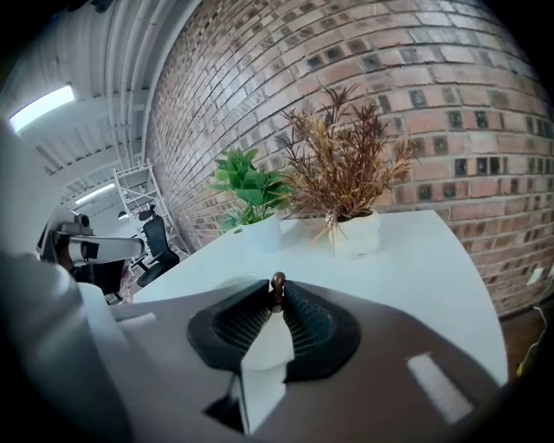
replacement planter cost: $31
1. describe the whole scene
A fisheye view looks past a dark gripper at a white tabletop holding a green plant and a reddish-brown one, both in pale pots. A brick wall runs behind the table. On the left the room opens up to a dark office chair, metal shelving and bright ceiling lights.
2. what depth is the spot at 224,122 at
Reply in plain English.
48.1 centimetres, roughly.
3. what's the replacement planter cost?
$31
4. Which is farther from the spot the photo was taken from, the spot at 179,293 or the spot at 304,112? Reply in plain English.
The spot at 304,112 sits farther back.
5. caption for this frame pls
Wrist-camera view of a gripper over a white table with two potted plants by a brick wall.
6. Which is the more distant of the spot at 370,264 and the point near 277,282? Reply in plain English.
It's the spot at 370,264.
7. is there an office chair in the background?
Yes, there's a dark office chair in the background on the left.
